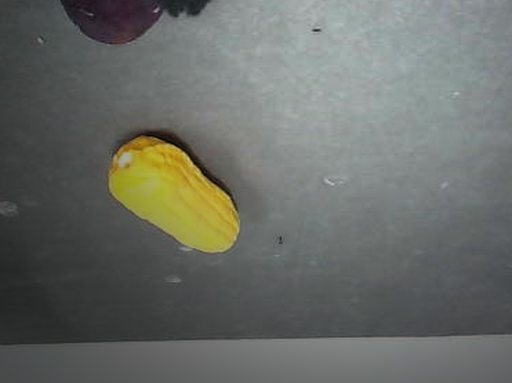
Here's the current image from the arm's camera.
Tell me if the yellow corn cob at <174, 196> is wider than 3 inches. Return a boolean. False
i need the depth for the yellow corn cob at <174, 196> 14.3 inches
